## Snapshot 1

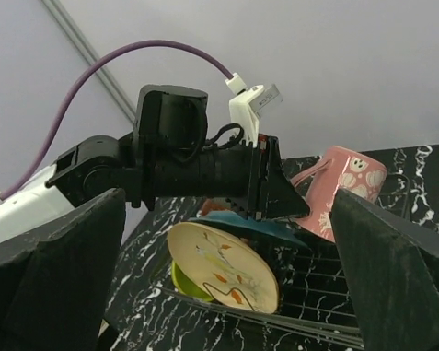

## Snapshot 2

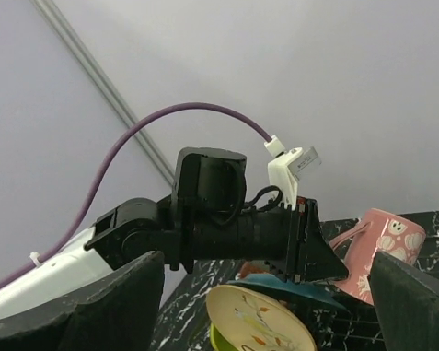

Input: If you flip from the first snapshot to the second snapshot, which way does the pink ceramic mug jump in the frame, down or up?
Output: Down.
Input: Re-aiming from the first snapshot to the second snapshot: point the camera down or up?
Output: Up.
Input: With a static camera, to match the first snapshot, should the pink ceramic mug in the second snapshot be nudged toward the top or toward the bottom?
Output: Toward the top.
